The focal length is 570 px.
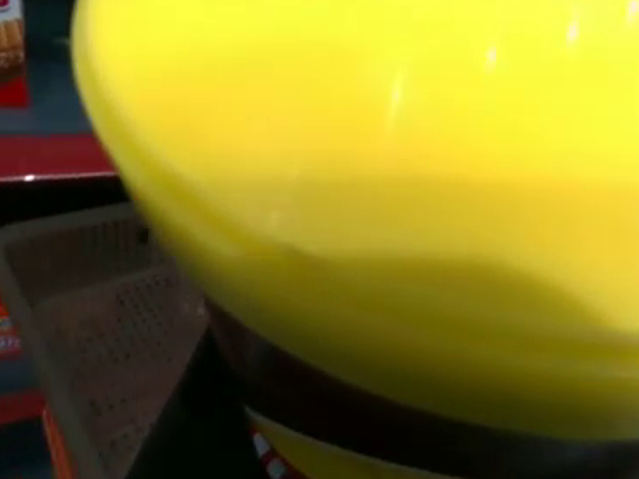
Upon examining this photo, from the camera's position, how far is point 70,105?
58.3 cm

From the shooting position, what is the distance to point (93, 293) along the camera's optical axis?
594mm

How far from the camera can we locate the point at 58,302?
57.6 centimetres

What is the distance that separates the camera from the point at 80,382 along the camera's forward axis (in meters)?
0.52

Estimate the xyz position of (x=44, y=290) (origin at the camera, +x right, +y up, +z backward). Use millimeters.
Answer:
(-263, -49, -563)

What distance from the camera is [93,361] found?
0.54m

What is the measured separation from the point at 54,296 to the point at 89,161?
0.14 metres

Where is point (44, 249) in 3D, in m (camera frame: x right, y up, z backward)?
(-0.254, -0.011, -0.547)

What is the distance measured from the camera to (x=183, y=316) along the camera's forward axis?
604 millimetres

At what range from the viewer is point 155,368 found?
555 mm

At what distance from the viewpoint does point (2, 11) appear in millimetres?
496

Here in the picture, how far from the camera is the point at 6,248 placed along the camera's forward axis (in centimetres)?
52.5

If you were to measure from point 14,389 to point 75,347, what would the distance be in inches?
12.37

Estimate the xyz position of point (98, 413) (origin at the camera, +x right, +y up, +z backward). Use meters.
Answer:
(-0.194, -0.154, -0.510)
